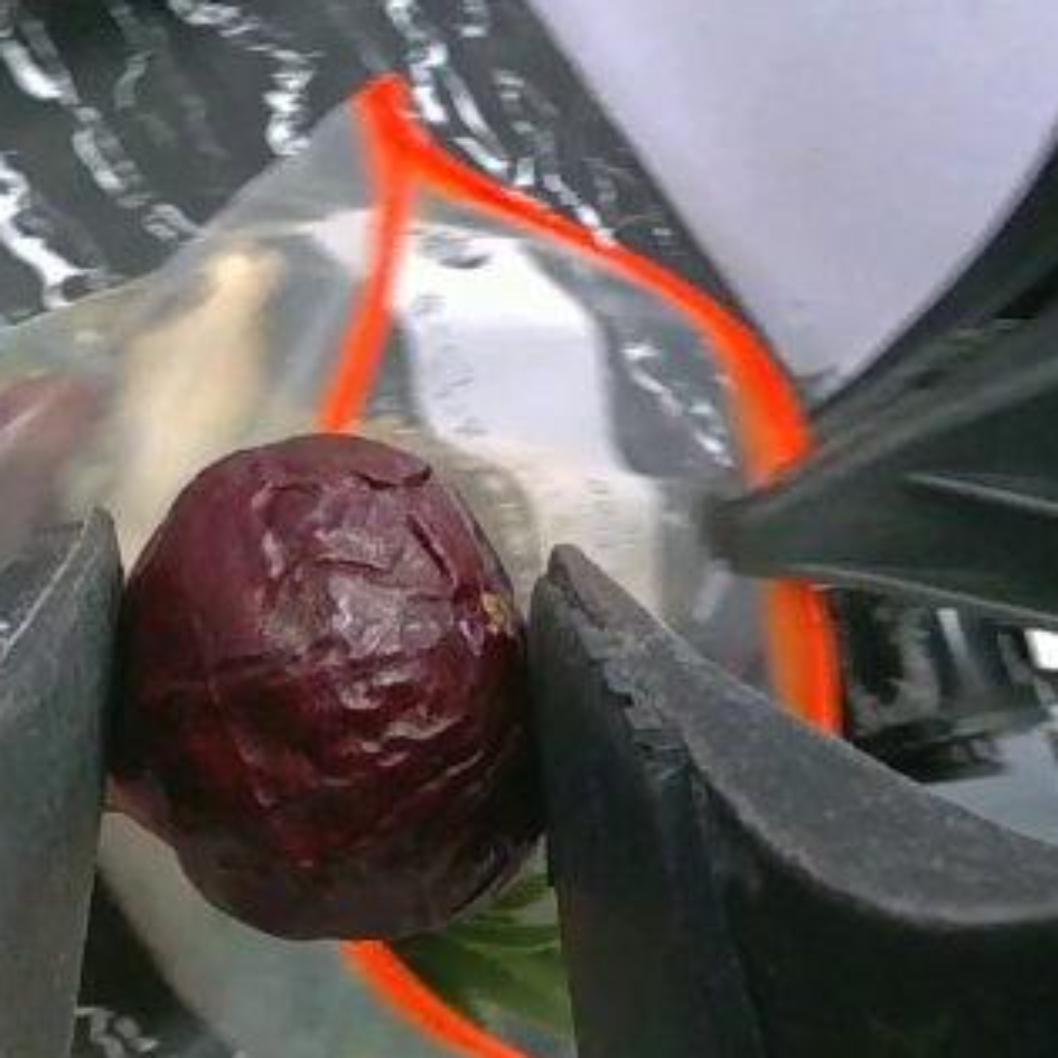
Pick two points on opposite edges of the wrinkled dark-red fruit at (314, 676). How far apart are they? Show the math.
Actual size ≈ 4.5 cm
Edge pixels: (290, 440), (342, 935)
Apparent size = √((342 - 290)² + (935 - 440)²) = 498 px
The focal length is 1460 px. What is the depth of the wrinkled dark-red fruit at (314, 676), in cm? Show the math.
Distance = focal length · actual size / apparent size = 1460 · 4.5 / 498 = 13.2 cm
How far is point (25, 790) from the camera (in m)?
0.104
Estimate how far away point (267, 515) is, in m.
0.132
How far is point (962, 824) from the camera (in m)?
0.075
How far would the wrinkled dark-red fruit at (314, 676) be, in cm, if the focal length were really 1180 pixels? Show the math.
Distance = focal length · actual size / apparent size = 1180 · 4.5 / 498 = 10.7 cm
